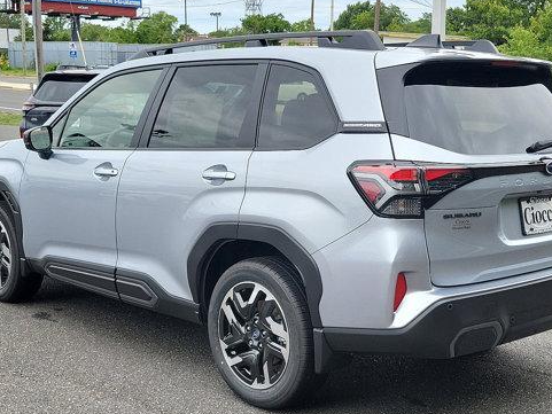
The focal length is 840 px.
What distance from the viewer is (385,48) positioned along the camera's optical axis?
4.12 meters

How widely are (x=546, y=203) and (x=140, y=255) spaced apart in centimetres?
225

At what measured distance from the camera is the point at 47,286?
670cm

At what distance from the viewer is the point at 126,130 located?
5131 millimetres

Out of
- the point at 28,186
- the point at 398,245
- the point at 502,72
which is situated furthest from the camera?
the point at 28,186

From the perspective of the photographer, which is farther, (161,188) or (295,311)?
(161,188)

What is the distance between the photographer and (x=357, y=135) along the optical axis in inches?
151

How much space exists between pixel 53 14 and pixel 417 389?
3132 inches

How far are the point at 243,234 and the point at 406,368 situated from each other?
140 centimetres

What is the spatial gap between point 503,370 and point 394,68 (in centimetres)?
199

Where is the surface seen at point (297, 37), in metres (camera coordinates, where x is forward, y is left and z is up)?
(4.49, -0.12, 0.91)

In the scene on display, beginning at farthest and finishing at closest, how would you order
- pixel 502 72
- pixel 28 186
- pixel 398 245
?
pixel 28 186 → pixel 502 72 → pixel 398 245

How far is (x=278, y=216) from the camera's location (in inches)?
157

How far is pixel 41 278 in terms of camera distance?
6.17 m

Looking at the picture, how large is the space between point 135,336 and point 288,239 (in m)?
1.90

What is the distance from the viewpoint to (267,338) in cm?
415

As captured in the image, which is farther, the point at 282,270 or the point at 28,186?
the point at 28,186

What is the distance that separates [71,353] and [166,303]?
0.80 metres

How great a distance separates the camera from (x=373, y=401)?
4323mm

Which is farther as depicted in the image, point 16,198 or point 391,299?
point 16,198

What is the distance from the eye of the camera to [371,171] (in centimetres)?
368

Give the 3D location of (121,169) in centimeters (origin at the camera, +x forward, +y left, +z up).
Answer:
(495, 91, 22)

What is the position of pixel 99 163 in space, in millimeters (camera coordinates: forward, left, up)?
(5137, 1078, 266)
